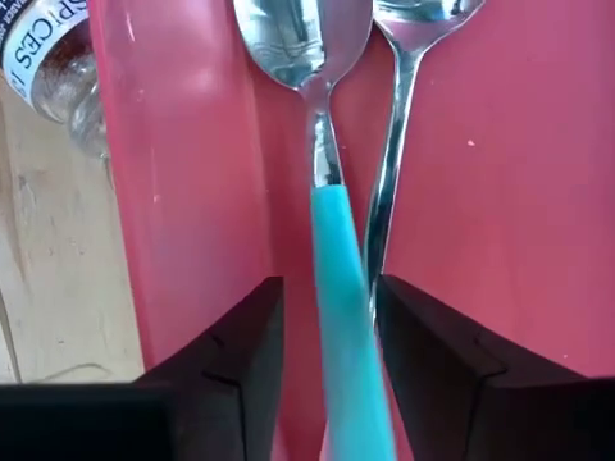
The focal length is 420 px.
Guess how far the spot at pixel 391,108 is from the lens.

12.3 cm

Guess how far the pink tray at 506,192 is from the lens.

12.4 cm

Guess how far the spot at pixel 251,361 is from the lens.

6.5 cm

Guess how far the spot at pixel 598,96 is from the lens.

11.8 cm

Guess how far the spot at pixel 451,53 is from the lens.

11.9 cm

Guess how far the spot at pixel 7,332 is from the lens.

15.1 cm

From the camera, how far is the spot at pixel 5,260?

14.7 cm

